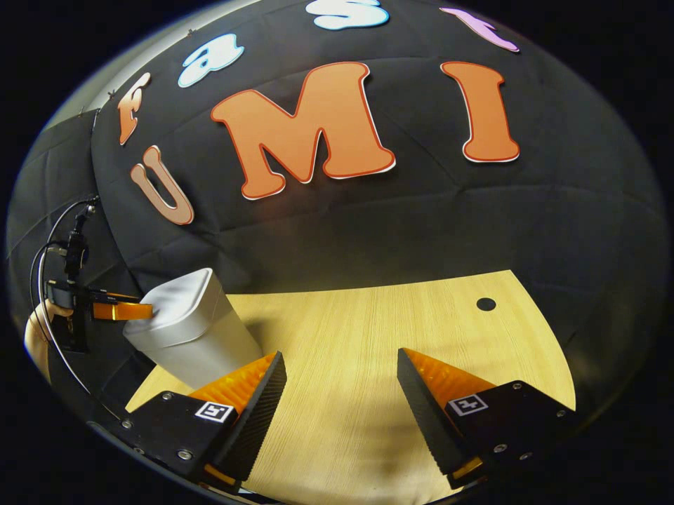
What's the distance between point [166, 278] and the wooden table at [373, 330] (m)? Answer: ~0.850 m.
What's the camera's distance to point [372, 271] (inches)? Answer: ~24.5 in.
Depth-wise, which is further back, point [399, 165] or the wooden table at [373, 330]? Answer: The wooden table at [373, 330].
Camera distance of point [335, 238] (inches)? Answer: ~22.4 in.
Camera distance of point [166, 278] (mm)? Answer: ~756 mm.
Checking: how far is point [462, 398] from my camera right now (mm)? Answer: ~65 mm.
